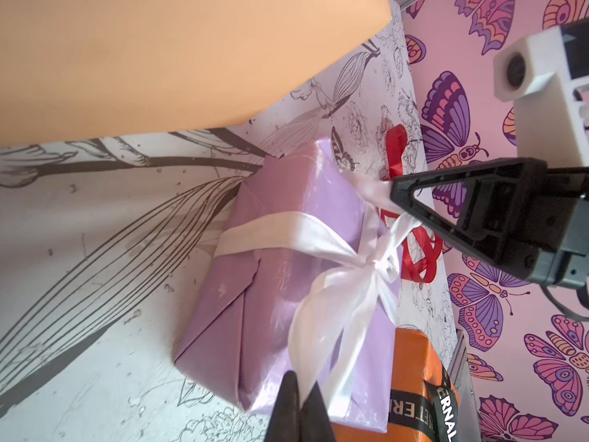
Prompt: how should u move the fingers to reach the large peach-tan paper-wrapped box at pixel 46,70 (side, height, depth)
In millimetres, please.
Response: 74 to the left / 93 up / 28 forward

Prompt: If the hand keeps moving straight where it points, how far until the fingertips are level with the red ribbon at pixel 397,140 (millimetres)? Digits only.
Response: 379

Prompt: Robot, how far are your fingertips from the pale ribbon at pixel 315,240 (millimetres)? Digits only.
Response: 68

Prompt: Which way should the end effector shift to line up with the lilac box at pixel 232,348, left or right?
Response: left

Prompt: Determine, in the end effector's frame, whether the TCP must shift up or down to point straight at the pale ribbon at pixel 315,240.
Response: up

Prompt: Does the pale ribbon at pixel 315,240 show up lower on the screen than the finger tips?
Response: no

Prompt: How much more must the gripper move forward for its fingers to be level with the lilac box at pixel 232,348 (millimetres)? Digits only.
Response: 28

